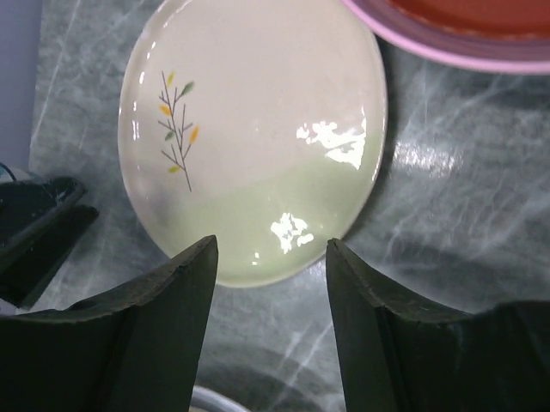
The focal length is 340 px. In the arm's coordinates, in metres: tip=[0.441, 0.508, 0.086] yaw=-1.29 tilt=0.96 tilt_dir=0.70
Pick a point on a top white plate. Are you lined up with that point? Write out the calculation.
Top white plate: pixel (253, 116)
Spot straight below the gripper: (322, 233)
Offset right in the image ≈ -0.046 m
Offset up in the image ≈ 0.073 m
Image right, in the arm's axes = (cos(yaw), sin(yaw)) = (cos(-1.29), sin(-1.29)) = (0.277, -0.961)
Image up, in the arm's axes = (-sin(yaw), cos(yaw)) = (0.961, 0.277)
Move = offset right × image right + offset up × image up = -0.046 × (0.277, -0.961) + 0.073 × (0.961, 0.277) = (0.057, 0.064) m
New position = tip + move = (0.441, 0.508) + (0.057, 0.064) = (0.498, 0.572) m
Distance to move = √(0.057² + 0.064²) = 0.086 m
Lined up (within 0.02 m)? 0.086 ≥ 0.02, so no
